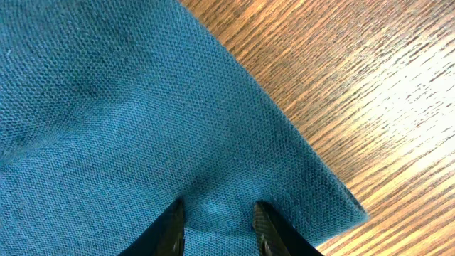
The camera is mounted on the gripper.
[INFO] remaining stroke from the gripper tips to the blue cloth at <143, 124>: 0.008 m
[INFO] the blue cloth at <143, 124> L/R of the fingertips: left
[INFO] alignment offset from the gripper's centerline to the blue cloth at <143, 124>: 0.031 m to the left and 0.036 m up
